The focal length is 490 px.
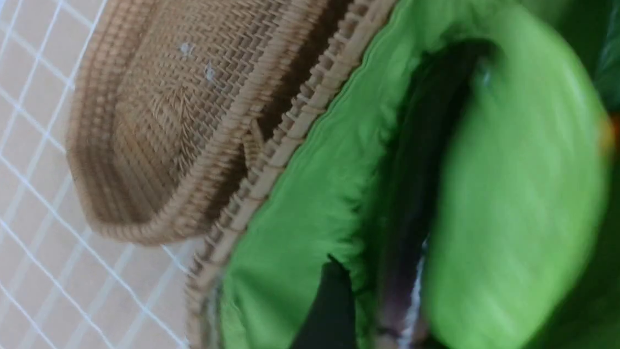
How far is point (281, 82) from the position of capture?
8.29 inches

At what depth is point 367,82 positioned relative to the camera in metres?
0.18

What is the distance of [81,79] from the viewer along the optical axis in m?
0.33

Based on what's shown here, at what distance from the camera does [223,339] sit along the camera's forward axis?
0.664ft

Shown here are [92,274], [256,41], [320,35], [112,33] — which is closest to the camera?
[320,35]

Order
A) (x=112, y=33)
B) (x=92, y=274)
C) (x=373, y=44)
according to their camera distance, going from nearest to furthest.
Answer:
1. (x=373, y=44)
2. (x=112, y=33)
3. (x=92, y=274)

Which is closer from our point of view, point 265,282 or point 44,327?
point 265,282

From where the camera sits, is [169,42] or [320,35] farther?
[169,42]

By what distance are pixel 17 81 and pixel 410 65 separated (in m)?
0.36

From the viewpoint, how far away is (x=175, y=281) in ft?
1.19

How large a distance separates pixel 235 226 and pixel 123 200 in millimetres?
125

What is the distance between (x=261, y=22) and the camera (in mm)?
273

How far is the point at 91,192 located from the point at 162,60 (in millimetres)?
92

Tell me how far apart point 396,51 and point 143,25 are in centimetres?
19.7

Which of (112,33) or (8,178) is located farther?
(8,178)

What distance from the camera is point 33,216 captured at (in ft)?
1.38

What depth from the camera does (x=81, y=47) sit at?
385mm

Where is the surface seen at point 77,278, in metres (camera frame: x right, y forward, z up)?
(-0.189, 0.402, -0.085)

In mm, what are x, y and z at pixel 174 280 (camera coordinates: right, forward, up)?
(-100, 363, -78)

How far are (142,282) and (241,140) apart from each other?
21.0 cm

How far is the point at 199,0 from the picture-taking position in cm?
29.4

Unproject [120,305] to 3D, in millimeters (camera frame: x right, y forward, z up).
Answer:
(-147, 384, -102)

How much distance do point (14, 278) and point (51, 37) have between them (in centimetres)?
21.2
